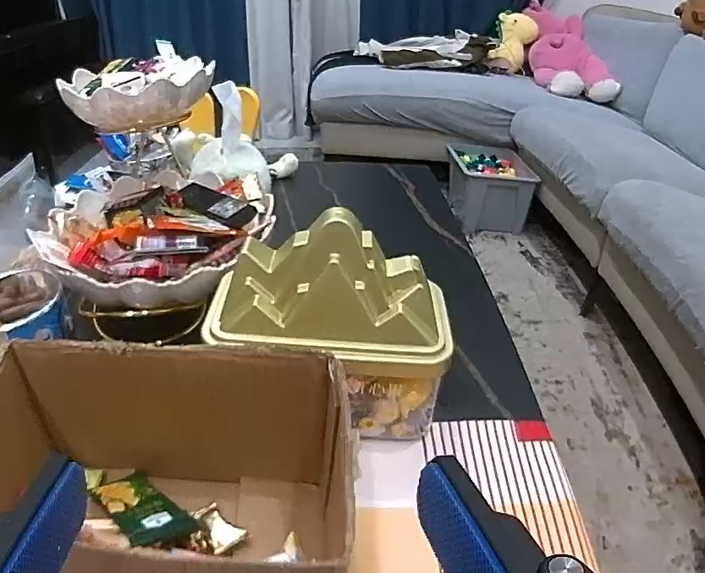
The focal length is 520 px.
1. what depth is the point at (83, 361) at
32.1cm.
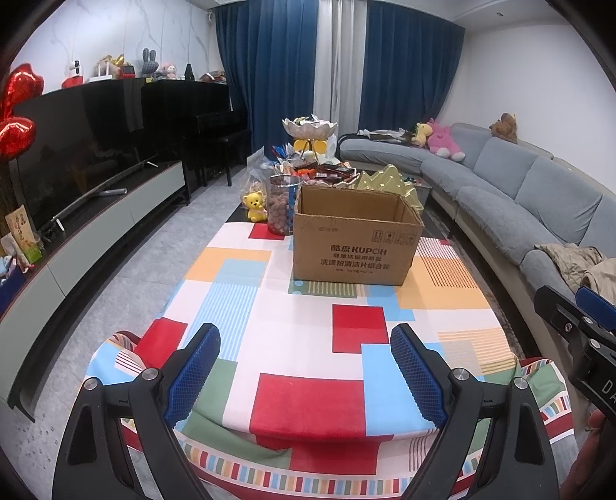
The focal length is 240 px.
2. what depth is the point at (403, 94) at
214.9cm.
